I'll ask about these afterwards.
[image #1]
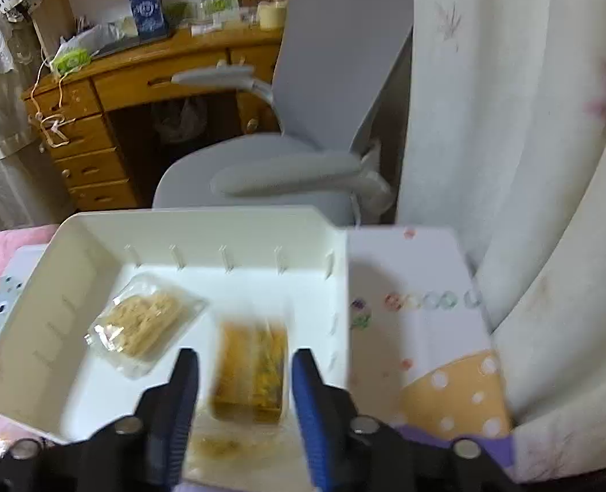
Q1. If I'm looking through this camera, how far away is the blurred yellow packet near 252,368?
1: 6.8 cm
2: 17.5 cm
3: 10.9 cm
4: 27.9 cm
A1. 3

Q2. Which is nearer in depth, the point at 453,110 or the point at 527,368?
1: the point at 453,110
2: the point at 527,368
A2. 2

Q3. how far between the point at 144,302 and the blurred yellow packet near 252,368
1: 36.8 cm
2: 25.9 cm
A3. 2

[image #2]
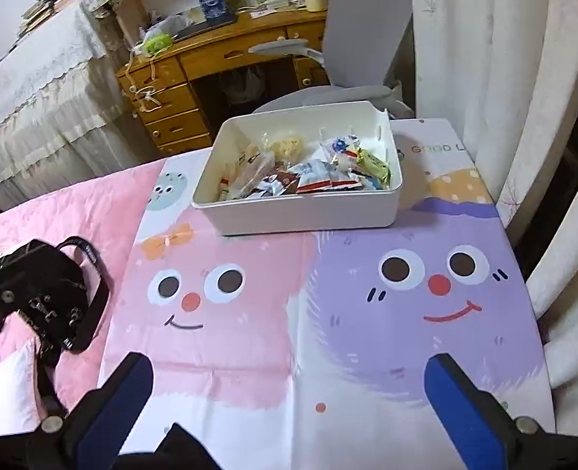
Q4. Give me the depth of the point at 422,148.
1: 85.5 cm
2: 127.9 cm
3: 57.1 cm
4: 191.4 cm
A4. 3

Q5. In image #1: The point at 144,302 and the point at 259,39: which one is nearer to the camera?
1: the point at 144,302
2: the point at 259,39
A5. 1

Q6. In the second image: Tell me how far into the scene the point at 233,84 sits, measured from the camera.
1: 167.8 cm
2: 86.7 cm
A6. 1

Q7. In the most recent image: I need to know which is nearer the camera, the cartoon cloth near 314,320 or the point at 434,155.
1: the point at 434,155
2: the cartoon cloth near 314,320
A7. 2

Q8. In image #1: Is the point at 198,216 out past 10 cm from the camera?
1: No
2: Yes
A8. 2

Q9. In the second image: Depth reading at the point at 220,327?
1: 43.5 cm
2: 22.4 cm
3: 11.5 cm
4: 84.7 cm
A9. 1

